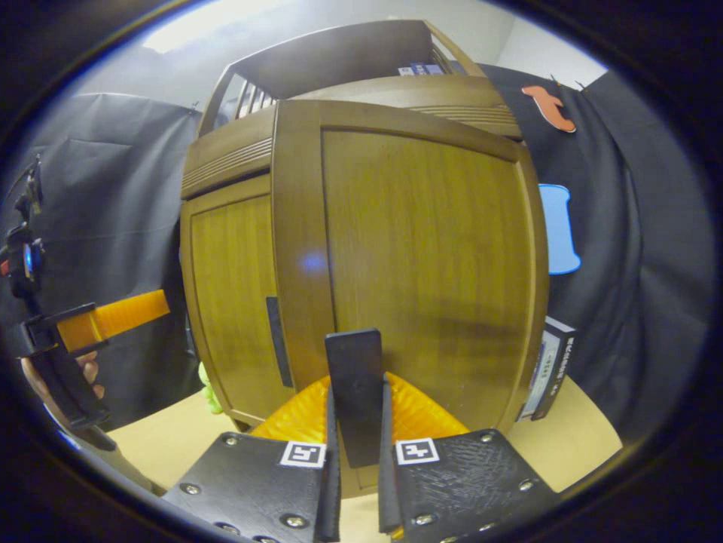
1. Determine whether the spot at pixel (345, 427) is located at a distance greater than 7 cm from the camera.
Yes.
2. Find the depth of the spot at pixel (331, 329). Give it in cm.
About 14.8 cm.
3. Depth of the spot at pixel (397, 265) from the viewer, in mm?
157 mm or so.
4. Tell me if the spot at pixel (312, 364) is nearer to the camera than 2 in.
No.
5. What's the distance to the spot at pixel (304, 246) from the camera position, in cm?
14.2 cm or so.
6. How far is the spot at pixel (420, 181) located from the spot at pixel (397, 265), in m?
0.070 m or so.
